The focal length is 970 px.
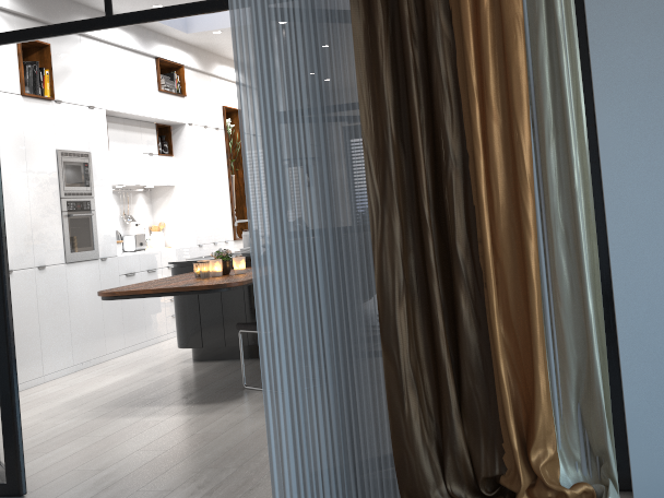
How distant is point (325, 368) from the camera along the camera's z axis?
3.86m

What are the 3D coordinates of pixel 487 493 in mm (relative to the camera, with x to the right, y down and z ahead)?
(564, 883, 3592)

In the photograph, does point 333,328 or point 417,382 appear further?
point 333,328

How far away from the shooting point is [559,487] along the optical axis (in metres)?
3.47

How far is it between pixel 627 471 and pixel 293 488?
130cm

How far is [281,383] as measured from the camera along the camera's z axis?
3.90 metres

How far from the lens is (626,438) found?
3.82m

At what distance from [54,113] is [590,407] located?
243 inches

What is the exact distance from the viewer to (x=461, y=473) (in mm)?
3600

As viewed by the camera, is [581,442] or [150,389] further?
[150,389]

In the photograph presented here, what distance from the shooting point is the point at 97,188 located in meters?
9.10

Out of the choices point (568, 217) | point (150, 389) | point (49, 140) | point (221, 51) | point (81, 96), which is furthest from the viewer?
point (221, 51)

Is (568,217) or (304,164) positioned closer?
(568,217)

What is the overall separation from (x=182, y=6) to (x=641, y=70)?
1.95 metres

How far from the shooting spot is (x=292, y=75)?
12.5ft

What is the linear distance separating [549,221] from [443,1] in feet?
2.99

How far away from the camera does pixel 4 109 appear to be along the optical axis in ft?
25.2

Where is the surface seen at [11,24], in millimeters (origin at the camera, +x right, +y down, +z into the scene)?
(-1490, -1042, 4413)

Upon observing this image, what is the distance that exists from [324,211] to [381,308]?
0.49m

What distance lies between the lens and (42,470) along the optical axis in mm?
5004

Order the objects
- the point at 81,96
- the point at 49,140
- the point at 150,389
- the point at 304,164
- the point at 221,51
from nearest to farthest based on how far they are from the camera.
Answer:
the point at 304,164 → the point at 150,389 → the point at 49,140 → the point at 81,96 → the point at 221,51

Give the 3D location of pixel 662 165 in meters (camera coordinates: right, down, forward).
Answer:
(1.20, -0.30, 3.53)

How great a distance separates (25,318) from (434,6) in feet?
17.4
